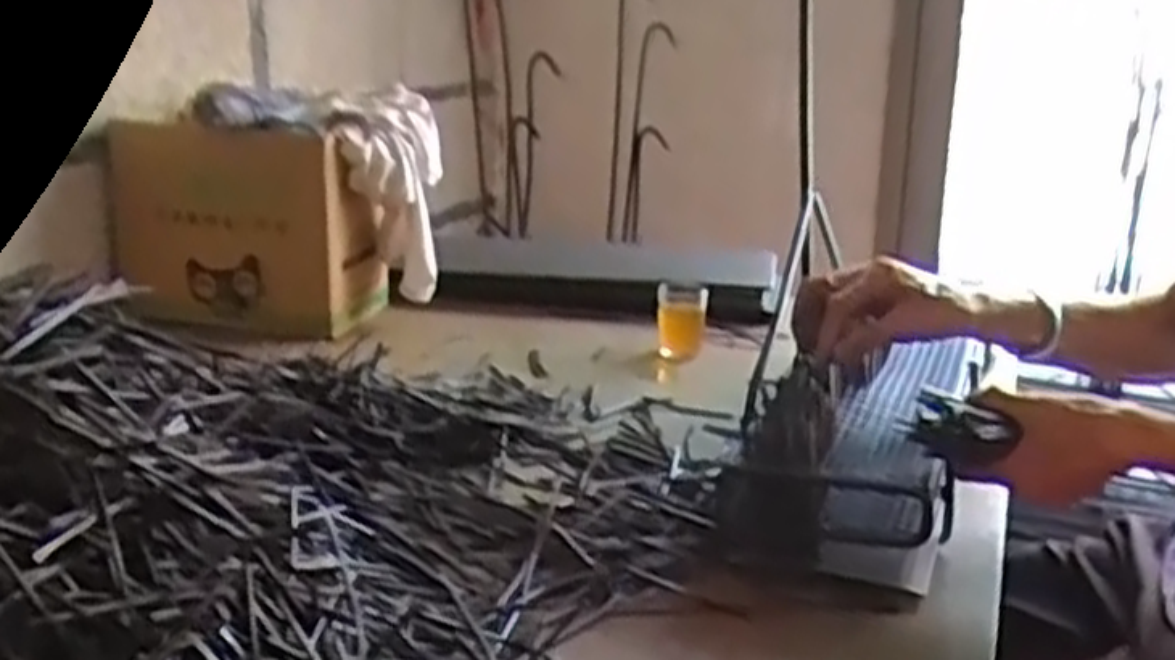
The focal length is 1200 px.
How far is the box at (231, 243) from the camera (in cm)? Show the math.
Opposite edges: (108, 216), (380, 217)
Real size ≈ 32.1 cm
Apparent size = √((380 − 108)² + (217 − 216)²) = 272 px
Distance = focal length × real size ÷ apparent size = 1200 × 32.1 ÷ 272 = 141.6 cm
